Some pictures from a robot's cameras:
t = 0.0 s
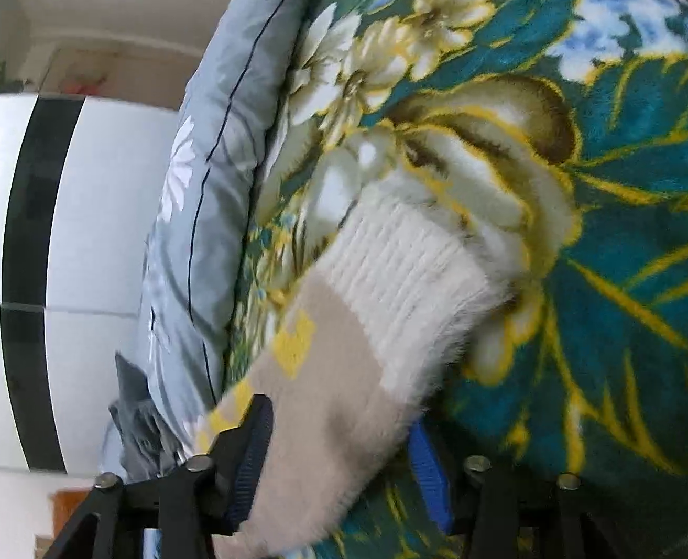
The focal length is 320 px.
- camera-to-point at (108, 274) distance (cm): 124.6
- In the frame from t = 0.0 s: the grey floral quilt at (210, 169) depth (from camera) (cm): 24.4
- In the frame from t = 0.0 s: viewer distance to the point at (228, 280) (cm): 26.1
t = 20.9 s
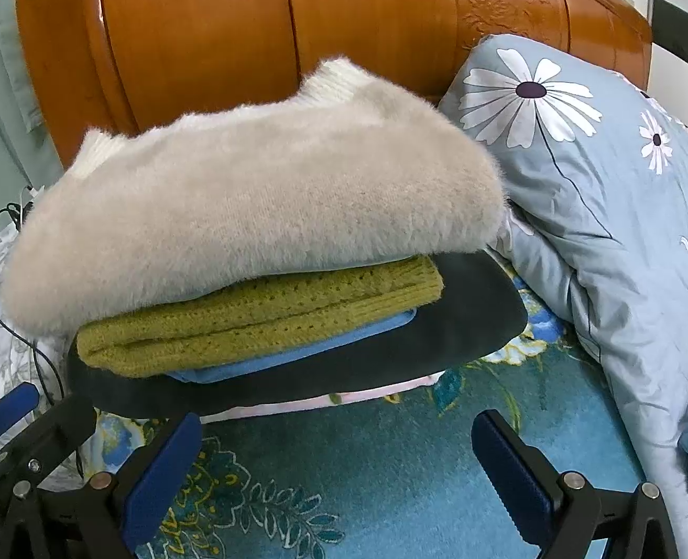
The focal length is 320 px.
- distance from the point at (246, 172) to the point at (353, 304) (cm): 12.9
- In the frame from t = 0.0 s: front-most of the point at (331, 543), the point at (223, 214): point at (331, 543)
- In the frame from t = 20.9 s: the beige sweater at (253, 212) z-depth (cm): 16.0
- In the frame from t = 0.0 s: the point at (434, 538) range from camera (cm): 9.0
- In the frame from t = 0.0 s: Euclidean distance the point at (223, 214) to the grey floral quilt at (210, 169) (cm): 4.2
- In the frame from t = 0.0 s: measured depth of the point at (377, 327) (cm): 11.9
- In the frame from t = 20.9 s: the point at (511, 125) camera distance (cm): 37.2
